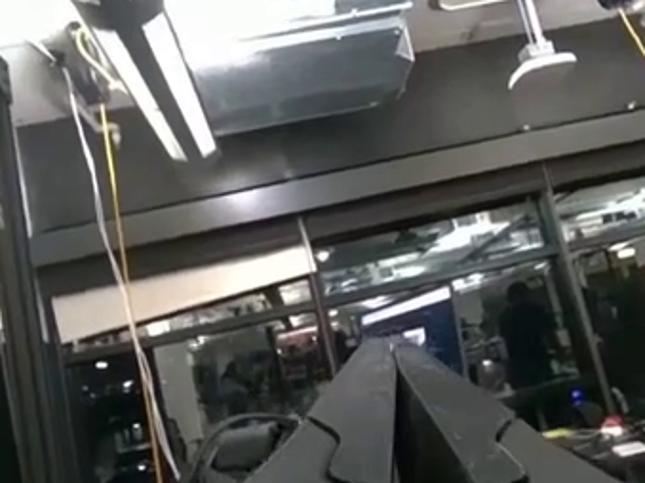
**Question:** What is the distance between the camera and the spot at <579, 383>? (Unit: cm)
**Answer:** About 362.6 cm from the camera.

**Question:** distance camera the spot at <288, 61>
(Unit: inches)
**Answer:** Depth: 117.7 in.

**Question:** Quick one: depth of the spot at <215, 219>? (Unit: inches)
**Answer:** Maybe 143.2 in.

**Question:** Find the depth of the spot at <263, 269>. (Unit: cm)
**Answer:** I'd estimate 367.4 cm.

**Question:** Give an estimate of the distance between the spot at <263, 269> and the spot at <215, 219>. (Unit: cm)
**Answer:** About 40.1 cm, straight-line.

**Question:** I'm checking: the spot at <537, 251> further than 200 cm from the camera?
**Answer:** Yes.

